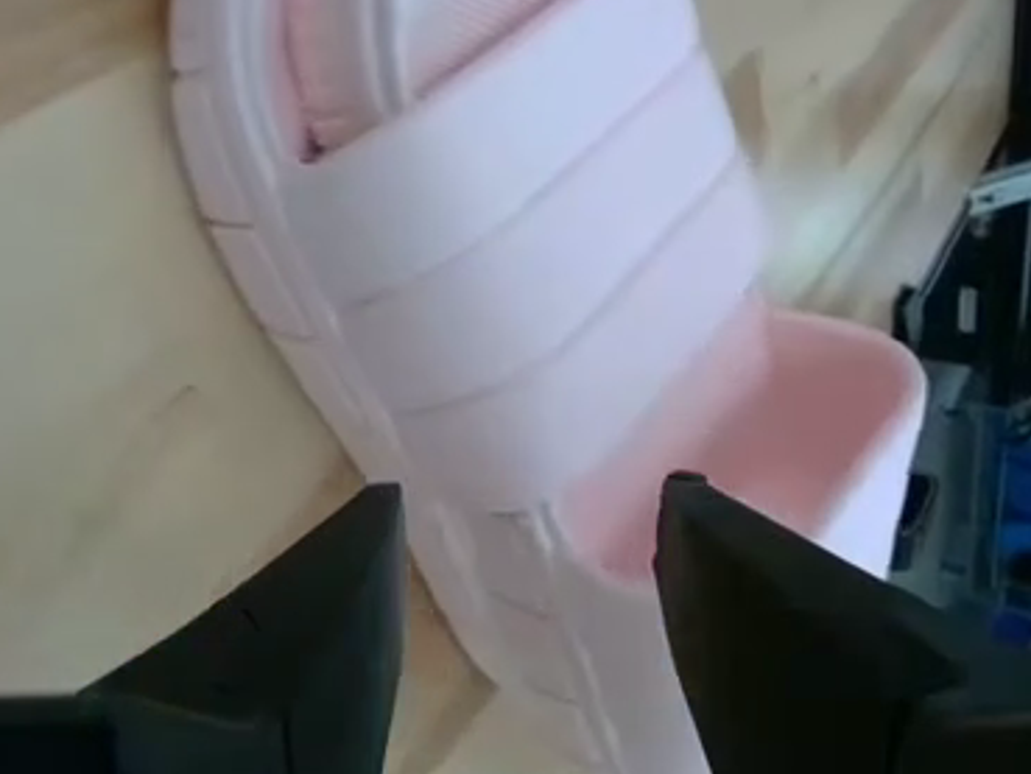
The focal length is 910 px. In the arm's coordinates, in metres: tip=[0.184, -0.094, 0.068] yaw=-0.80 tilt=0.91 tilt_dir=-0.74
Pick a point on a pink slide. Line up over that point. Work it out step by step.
Pink slide: at (473, 180)
Spot straight below the gripper: (142, 389)
Error right in the picture ~ 0.035 m
Error up in the picture ~ 0.036 m
Picture right, in the arm's axes = (cos(yaw), sin(yaw)) = (cos(-0.80), sin(-0.80)) = (0.697, -0.717)
Picture up, in the arm's axes = (-sin(yaw), cos(yaw)) = (0.717, 0.697)
Move = error right * picture right + error up * picture up = 0.035 * (0.697, -0.717) + 0.036 * (0.717, 0.697) = (0.050, 0.000) m
New position = tip + move = (0.184, -0.094) + (0.050, 0.000) = (0.234, -0.094) m
Length of the move = sqrt(0.050**2 + 0.000**2) = 0.050 m
Lined up before moving (within 0.02 m)? 0.050 >= 0.02, so no
